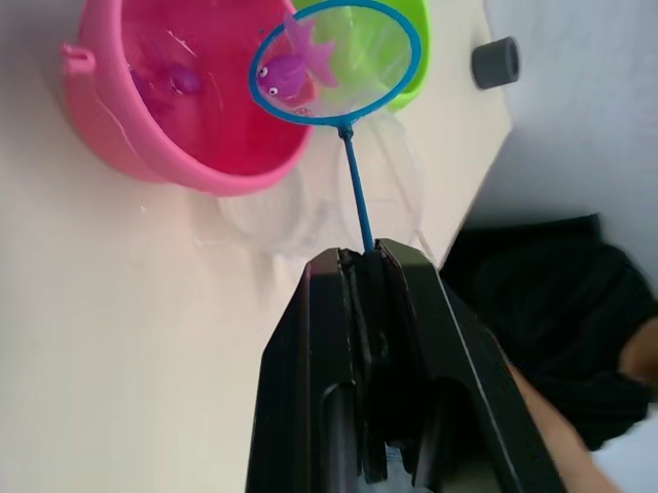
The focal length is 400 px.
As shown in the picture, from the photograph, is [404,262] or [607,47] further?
[607,47]

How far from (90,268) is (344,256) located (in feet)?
0.629

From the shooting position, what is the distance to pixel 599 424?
855 mm

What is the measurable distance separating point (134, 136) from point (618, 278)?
0.984 meters

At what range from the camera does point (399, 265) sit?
0.071 metres

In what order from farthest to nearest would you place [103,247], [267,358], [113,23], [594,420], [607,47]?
1. [594,420]
2. [607,47]
3. [103,247]
4. [113,23]
5. [267,358]

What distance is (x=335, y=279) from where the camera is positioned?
0.229ft

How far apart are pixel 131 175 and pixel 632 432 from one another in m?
1.135

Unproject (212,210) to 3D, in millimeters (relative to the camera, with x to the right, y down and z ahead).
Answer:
(-79, -23, 272)

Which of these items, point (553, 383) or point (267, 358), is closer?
point (267, 358)

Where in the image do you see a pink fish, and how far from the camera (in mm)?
(293, 64), 189 mm

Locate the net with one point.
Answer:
[336,62]

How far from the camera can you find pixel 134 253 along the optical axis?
0.775 ft

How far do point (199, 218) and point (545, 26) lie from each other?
606 millimetres

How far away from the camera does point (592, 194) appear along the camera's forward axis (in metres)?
0.797

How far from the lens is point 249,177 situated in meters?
0.197

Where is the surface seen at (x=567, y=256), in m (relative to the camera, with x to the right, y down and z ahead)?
(0.510, 0.028, 0.859)

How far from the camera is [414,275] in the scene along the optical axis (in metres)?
0.069

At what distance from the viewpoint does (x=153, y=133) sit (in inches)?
6.12
